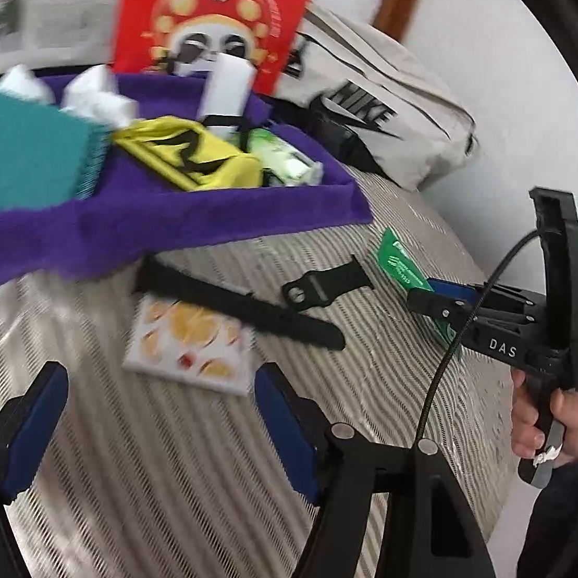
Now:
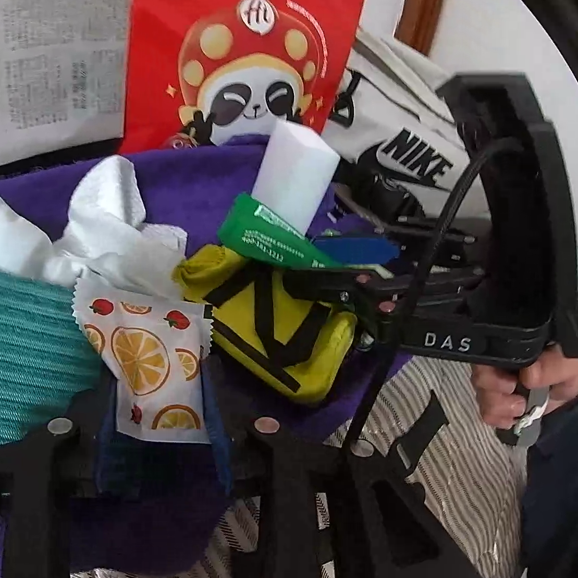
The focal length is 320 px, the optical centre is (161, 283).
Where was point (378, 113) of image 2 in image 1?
[324, 67]
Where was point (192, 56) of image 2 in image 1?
[164, 12]
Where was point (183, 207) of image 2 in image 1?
[148, 110]
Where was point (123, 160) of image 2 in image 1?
[106, 69]
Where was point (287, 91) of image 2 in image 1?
[241, 44]
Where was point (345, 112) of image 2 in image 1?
[296, 66]
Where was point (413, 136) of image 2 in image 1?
[357, 87]
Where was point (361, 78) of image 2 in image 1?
[310, 40]
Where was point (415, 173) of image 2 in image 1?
[359, 118]
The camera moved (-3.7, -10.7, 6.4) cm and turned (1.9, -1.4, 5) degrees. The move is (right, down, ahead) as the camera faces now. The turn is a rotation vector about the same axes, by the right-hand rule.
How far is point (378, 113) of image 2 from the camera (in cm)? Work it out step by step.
In image 1: (324, 67)
Lens distortion: too large to triangulate
Depth ≈ 25.0 cm
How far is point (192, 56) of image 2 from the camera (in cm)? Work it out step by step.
In image 1: (164, 12)
Lens distortion: too large to triangulate
Depth ≈ 19.0 cm
